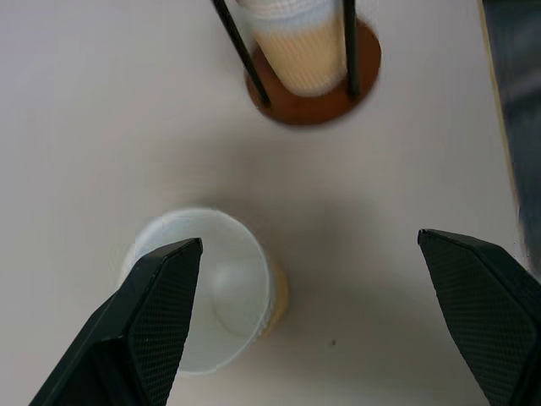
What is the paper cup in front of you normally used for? Holding drinks
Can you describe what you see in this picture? Between my two dark gripper fingers is a pale surface with an empty paper cup on it, and behind that are more cups in a round brown holder with black rods.
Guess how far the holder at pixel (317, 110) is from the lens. 0.243 meters
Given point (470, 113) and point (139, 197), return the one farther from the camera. point (139, 197)
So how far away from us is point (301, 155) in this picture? 0.239 meters
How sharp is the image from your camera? It is somewhat soft and blurry.
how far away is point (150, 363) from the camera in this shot 0.067 meters
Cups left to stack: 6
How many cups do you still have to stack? 6 cups
